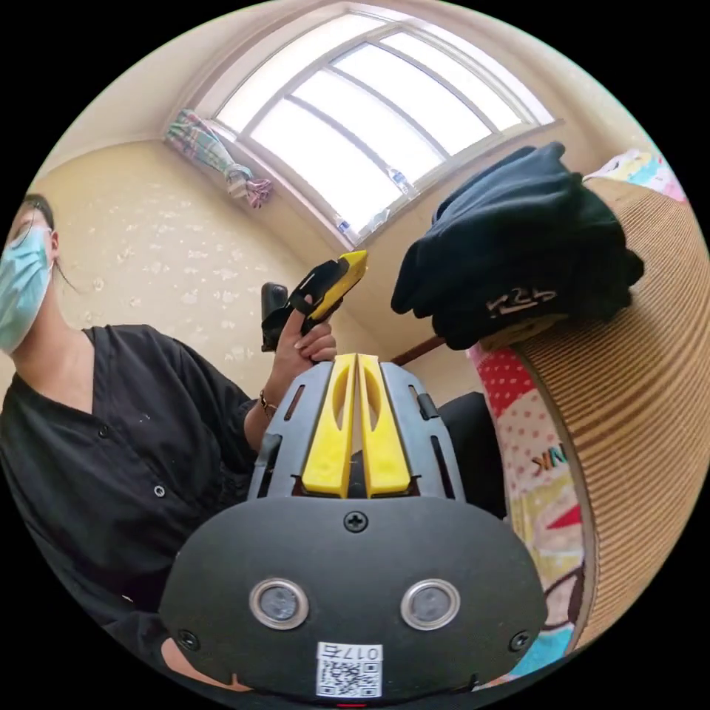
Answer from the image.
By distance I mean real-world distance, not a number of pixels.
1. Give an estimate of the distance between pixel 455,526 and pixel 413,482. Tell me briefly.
Pixel 455,526 and pixel 413,482 sit about 21 millimeters from each other.
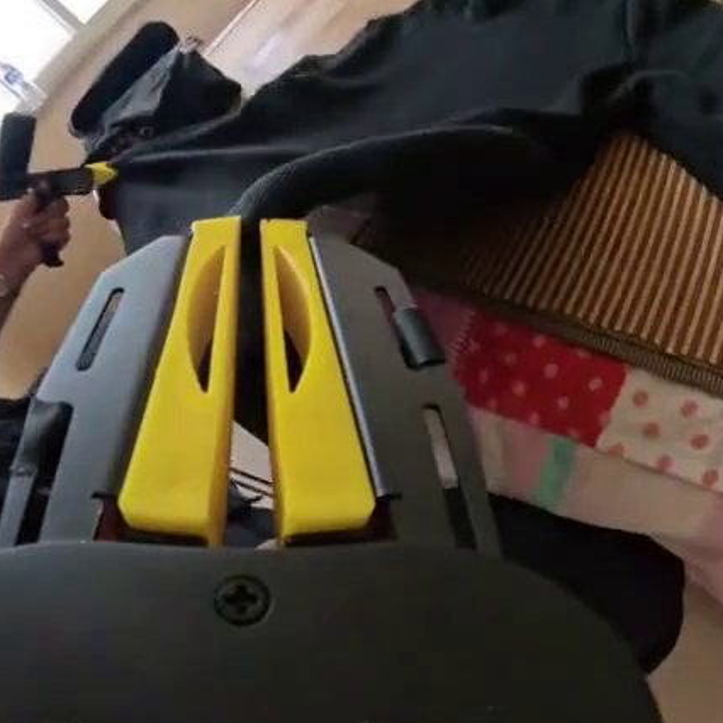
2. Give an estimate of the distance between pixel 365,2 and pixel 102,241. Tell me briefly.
Pixel 365,2 and pixel 102,241 sit about 1559 millimeters from each other.
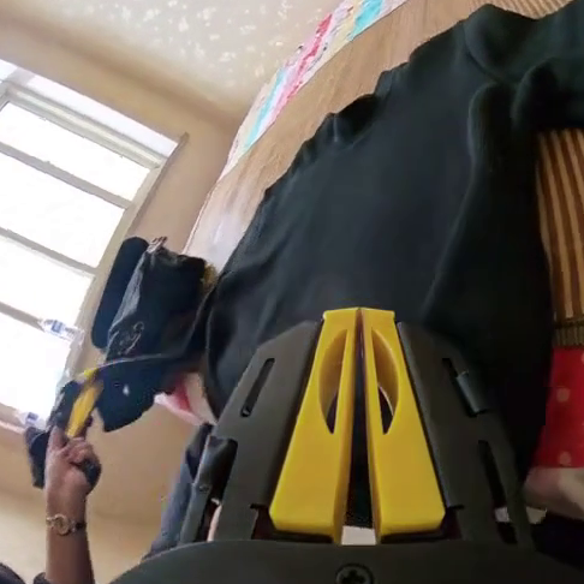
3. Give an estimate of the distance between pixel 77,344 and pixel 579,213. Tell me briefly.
Pixel 77,344 and pixel 579,213 sit about 2205 millimeters from each other.
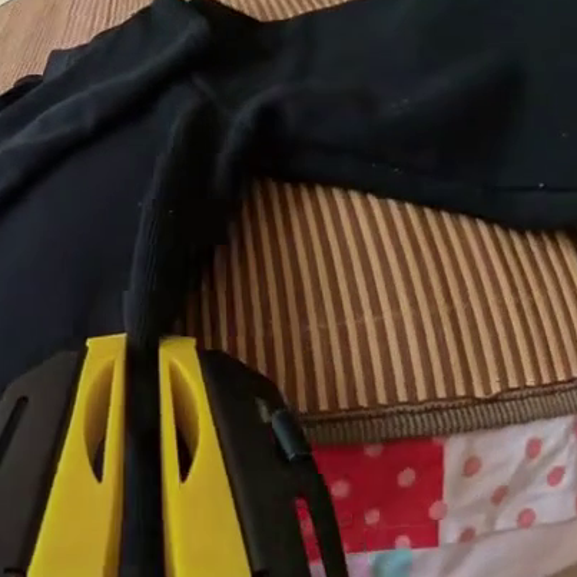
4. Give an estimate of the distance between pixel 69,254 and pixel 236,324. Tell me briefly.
Pixel 69,254 and pixel 236,324 sit about 136 millimeters from each other.
